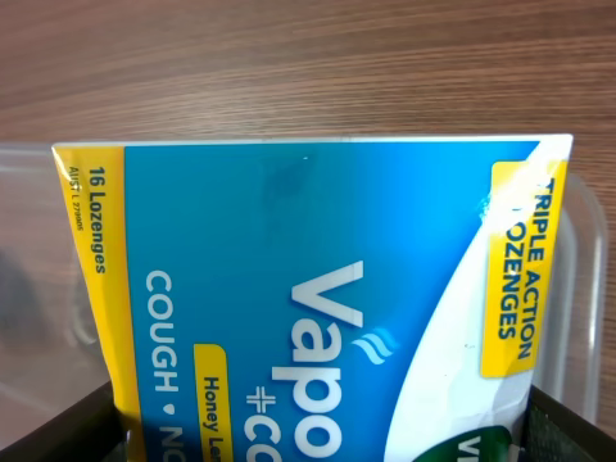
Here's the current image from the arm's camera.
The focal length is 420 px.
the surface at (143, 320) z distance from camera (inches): 2.8
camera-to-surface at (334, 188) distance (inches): 2.5
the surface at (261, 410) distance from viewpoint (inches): 2.8
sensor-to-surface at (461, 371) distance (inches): 2.6
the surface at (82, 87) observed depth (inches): 12.7
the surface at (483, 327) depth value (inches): 2.5
